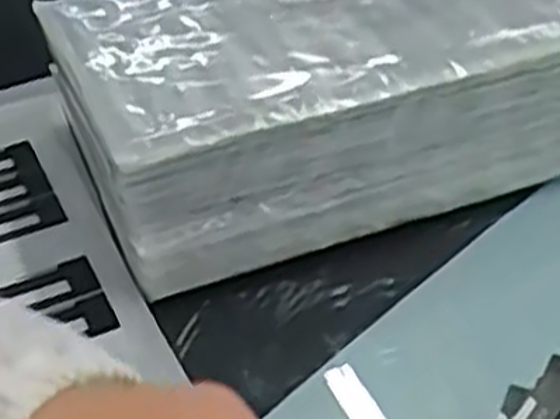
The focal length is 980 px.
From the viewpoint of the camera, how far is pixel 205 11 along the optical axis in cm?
54.0

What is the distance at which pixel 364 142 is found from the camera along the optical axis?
48.2 cm

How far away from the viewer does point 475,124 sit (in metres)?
0.504

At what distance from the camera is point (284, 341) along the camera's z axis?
52.6cm

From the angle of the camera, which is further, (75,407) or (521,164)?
(521,164)

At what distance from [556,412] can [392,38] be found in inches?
8.45

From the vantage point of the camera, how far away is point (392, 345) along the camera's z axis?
49.8 cm

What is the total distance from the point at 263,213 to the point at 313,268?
5.1 cm

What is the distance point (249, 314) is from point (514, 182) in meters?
0.161

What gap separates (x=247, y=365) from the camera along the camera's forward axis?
1.714ft

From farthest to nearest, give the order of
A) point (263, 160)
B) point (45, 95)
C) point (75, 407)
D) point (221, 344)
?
point (45, 95)
point (221, 344)
point (263, 160)
point (75, 407)

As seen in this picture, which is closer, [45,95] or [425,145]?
[425,145]

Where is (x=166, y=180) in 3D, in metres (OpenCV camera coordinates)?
(-0.053, -0.014, 0.452)

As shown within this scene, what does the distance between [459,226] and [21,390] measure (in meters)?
0.364

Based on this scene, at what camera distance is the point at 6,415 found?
195 mm

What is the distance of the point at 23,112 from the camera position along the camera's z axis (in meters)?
0.649

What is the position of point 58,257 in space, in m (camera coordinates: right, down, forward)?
(-0.119, 0.026, 0.519)

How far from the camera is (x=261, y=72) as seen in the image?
0.508m

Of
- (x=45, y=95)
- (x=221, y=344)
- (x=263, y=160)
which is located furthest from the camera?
(x=45, y=95)

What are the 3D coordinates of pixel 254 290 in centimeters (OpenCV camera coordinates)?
(-1.3, 4.2, 50.9)

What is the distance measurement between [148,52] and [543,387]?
0.266m
